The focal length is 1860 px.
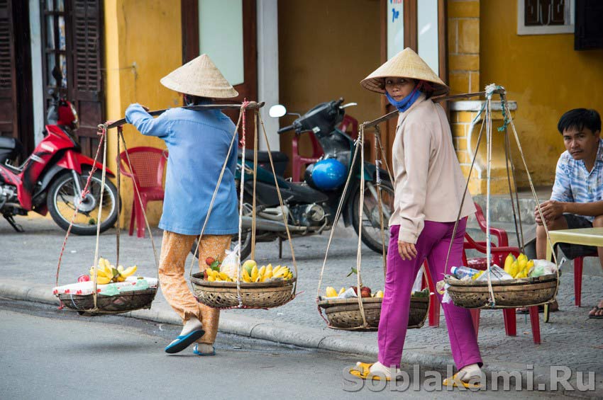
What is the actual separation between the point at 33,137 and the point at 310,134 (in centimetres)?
432

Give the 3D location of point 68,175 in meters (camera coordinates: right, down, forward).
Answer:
(-2.72, -0.29, 21.72)

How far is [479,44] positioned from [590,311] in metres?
7.28

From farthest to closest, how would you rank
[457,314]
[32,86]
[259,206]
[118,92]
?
[32,86], [118,92], [259,206], [457,314]

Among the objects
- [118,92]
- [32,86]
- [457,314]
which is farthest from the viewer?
[32,86]

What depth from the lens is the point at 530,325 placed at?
1270cm

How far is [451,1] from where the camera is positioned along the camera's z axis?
19781 millimetres

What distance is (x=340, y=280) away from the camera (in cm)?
1630

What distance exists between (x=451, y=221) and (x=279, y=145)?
1481 centimetres

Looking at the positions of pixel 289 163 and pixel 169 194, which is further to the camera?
pixel 289 163

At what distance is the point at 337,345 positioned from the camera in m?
12.0

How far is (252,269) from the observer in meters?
11.0

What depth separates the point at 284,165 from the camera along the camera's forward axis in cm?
1980

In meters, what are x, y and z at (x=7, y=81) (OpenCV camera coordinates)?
(-4.19, -1.70, 26.47)

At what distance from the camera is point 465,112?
1962cm

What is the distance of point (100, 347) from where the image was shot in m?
12.2

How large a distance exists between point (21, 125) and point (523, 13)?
9.10 metres

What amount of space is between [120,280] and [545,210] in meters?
3.08

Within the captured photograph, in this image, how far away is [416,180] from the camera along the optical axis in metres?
9.54

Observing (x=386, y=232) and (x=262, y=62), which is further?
(x=262, y=62)

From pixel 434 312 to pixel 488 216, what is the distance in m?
3.52

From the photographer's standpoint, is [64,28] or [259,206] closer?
[259,206]

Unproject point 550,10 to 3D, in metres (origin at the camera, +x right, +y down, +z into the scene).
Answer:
(2.82, -2.14, 21.05)
